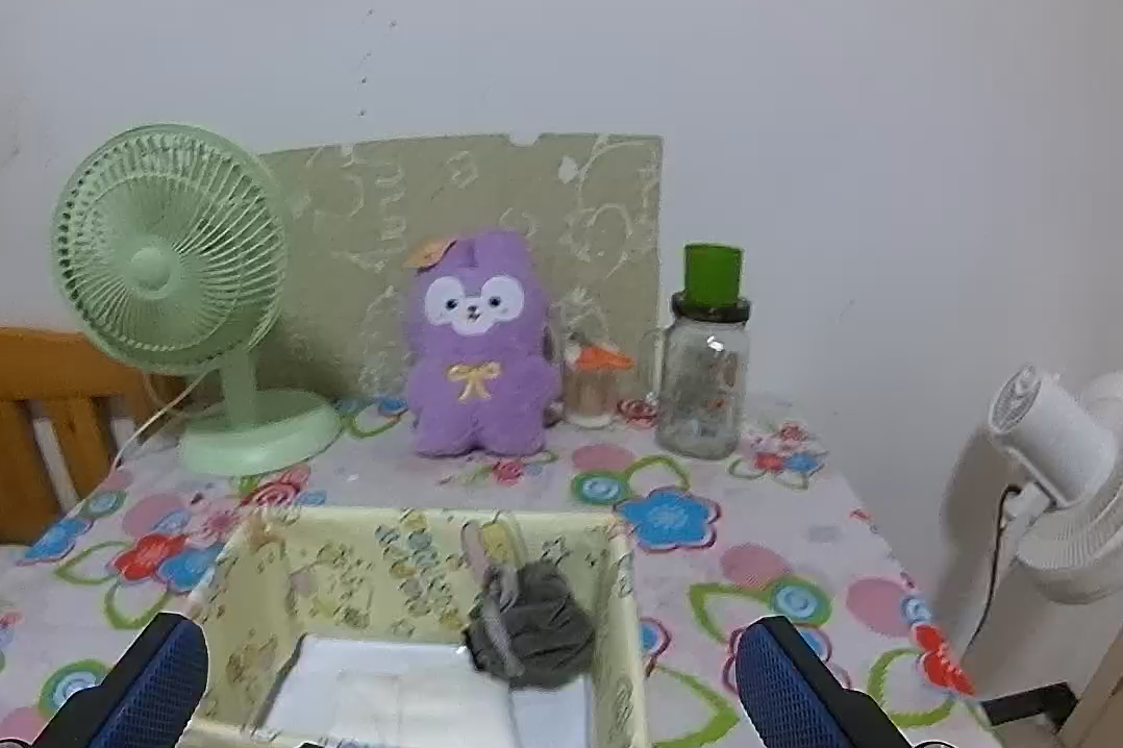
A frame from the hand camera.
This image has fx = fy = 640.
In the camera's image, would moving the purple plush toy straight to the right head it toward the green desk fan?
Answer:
no
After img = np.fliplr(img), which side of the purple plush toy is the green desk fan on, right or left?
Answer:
right
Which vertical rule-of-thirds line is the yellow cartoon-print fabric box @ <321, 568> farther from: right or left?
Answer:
right
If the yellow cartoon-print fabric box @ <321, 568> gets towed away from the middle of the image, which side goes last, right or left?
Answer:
right
